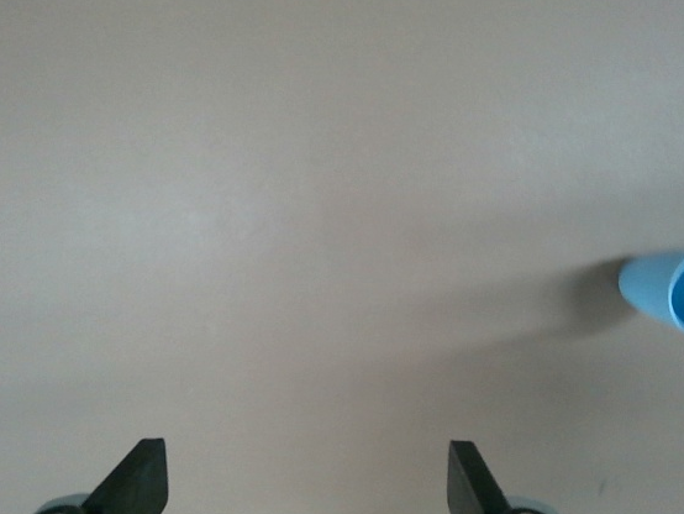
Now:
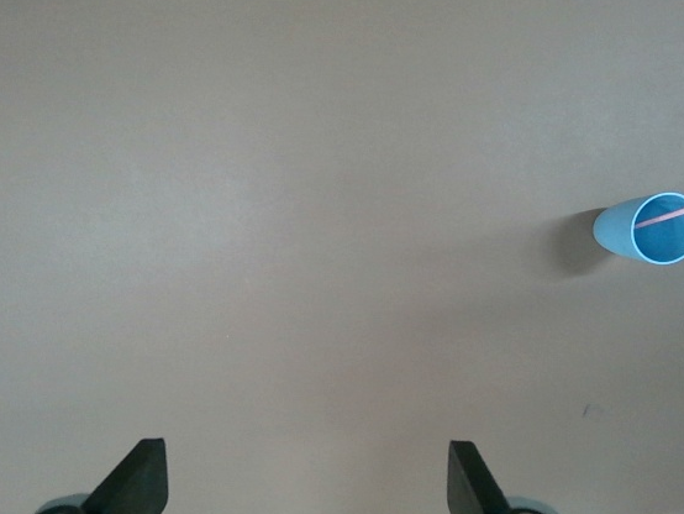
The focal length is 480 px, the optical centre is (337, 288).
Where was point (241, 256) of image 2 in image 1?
[206, 301]
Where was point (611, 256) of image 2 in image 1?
[639, 315]
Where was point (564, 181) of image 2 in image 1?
[586, 223]
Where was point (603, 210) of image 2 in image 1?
[631, 259]
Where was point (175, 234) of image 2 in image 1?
[131, 274]
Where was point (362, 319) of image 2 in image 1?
[345, 377]
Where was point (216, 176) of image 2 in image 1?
[178, 208]
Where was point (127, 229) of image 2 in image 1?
[76, 266]
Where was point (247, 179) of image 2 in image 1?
[214, 213]
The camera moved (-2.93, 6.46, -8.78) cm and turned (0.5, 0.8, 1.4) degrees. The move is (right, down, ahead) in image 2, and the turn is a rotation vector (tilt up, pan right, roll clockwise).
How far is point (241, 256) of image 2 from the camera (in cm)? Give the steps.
Same point in image 1: (206, 301)
Lens distortion: small
Without the rotation = (206, 301) rotated by (-0.5, -0.8, -1.4) degrees = (199, 309)
Disparity in y = 309 - 256 = 53 px
Pixels from centre = 309 - 288 = 21 px
Depth = (focal length * move down - pixels from centre * move ahead) / disparity = (480 * 6.46 - 21 * (-8.78)) / 53 = (3100.8 - (-184.38)) / 53 = 3285.18 / 53 = 62.0 cm
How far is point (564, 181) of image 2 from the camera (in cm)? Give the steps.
Same point in image 1: (586, 223)
Lens distortion: small
Without the rotation = (586, 223) rotated by (-0.5, -0.8, -1.4) degrees = (576, 222)
Disparity in y = 222 - 181 = 41 px
Pixels from centre = 222 - 288 = -66 px
Depth = (focal length * move down - pixels from centre * move ahead) / disparity = (480 * 6.46 - (-66) * (-8.78)) / 41 = (3100.8 - 579.48) / 41 = 2521.32 / 41 = 61.5 cm
